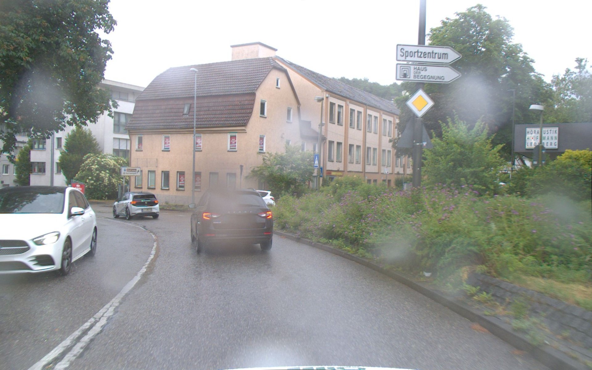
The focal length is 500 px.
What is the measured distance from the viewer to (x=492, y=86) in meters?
39.7

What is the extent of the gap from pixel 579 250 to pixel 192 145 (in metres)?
37.2

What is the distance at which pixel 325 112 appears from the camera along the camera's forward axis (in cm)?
4945

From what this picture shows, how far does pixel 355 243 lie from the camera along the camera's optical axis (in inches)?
423

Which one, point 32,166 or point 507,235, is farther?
point 32,166

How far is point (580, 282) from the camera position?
5.63 metres

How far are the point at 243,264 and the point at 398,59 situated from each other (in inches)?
201

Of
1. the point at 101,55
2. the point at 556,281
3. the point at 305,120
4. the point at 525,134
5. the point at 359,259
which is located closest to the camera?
the point at 556,281

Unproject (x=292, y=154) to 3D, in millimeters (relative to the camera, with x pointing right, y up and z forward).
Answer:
(-684, 2114, 40169)

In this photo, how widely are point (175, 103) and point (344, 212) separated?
34.7m

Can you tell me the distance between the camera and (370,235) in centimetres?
966

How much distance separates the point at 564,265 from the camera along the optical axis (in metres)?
6.41

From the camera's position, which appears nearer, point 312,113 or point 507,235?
point 507,235

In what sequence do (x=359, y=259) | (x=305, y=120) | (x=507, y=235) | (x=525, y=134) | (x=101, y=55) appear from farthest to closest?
(x=305, y=120)
(x=525, y=134)
(x=101, y=55)
(x=359, y=259)
(x=507, y=235)

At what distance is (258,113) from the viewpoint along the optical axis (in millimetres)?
39748

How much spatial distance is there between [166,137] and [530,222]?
39250 millimetres

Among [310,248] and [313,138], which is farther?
[313,138]

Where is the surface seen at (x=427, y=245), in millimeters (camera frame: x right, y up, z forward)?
(1993, -952, 7851)

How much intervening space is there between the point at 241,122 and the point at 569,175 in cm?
2695

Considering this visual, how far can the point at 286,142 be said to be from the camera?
138 feet

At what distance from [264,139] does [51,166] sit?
3537cm

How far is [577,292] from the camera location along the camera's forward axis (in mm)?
4976

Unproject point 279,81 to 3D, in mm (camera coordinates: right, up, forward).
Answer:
(-1844, 8098, 42189)
